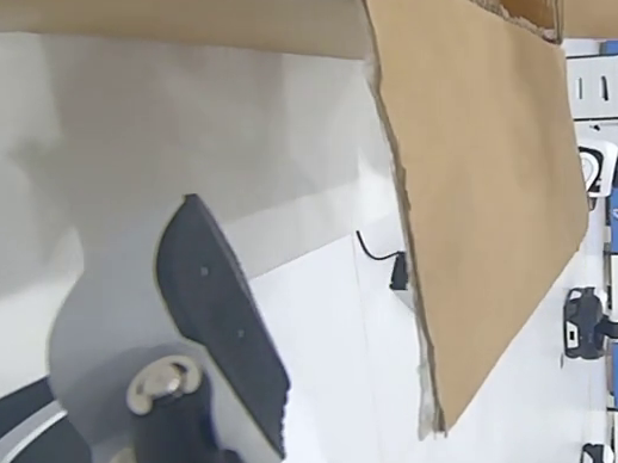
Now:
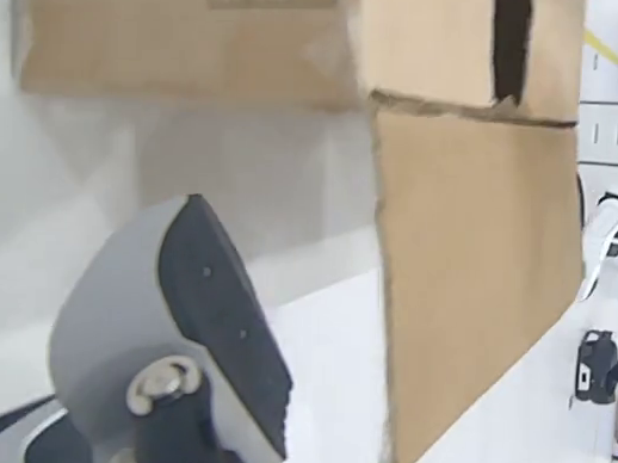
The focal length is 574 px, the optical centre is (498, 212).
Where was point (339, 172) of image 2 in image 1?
[305, 123]
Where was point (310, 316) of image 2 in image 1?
[291, 307]
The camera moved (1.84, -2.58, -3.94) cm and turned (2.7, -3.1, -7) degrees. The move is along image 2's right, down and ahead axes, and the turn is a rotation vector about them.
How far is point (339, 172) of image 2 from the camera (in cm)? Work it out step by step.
Same point in image 1: (305, 123)
Lens distortion: small
Without the rotation = (305, 123) rotated by (-2.7, 3.1, 7) degrees = (350, 131)
Parallax in y = 131 − 172 = -41 px
Pixels from centre = 131 − 212 = -81 px
Depth = (focal length × move down − pixels from centre × move ahead) / parallax = (574 × (-2.58) − (-81) × (-3.94)) / (-41) = (-1480.92 − 319.14) / (-41) = -1800.06 / (-41) = 43.9 cm
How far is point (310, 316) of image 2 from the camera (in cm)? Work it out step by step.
Same point in image 1: (291, 307)
Lens distortion: small
Without the rotation = (291, 307) rotated by (-2.7, 3.1, 7) degrees = (312, 309)
Parallax in y = 309 − 316 = -7 px, too small to triangulate
Estimated depth ≈ 151.5 cm
